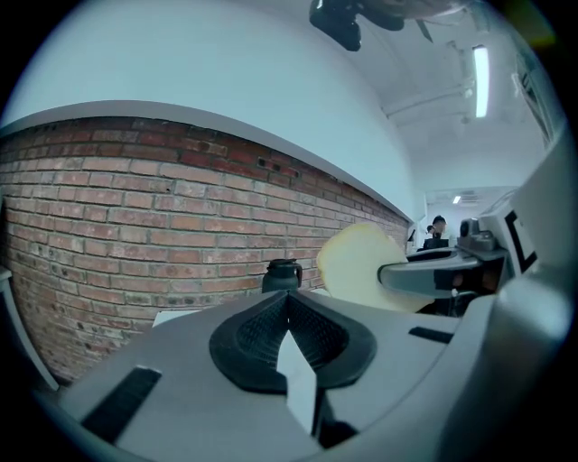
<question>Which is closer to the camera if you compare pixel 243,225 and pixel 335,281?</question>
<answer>Pixel 335,281</answer>
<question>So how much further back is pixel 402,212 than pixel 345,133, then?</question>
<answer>Approximately 0.842 metres</answer>
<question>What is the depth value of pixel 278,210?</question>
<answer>Approximately 0.611 metres</answer>
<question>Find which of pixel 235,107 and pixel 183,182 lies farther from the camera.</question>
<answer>Pixel 183,182</answer>
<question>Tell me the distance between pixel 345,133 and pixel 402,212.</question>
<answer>Approximately 1.503 metres</answer>
